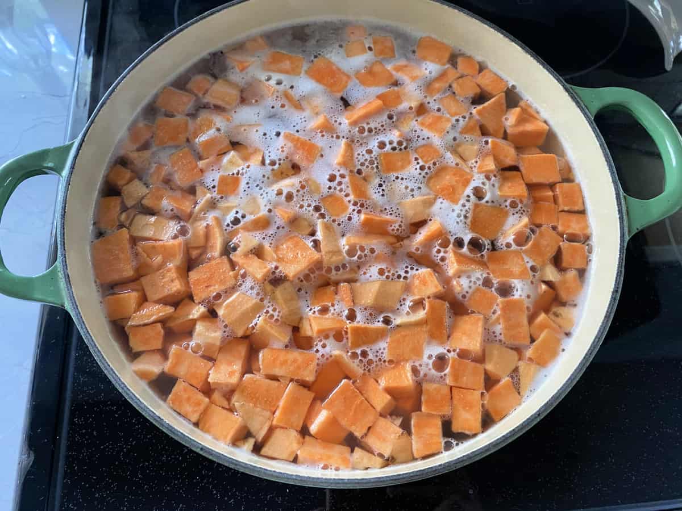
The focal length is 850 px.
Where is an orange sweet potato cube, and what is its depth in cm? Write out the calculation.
Pixel: (350, 408)
Edge pixels: (334, 389), (368, 428)
Size in the image = √((368 - 334)² + (428 - 389)²) = 52 px
Real size ≈ 2.8 cm
Depth = focal length · real size / size in the image = 850 · 2.8 / 52 = 45.8 cm
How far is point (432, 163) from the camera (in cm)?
53.0
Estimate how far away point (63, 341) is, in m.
0.492
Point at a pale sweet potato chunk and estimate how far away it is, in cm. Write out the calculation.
Pixel: (288, 363)
Edge pixels: (259, 358), (316, 368)
Size in the image = √((316 - 259)² + (368 - 358)²) = 58 px
Real size ≈ 3.2 cm
Depth = focal length · real size / size in the image = 850 · 3.2 / 58 = 46.9 cm
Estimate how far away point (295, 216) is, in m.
0.512
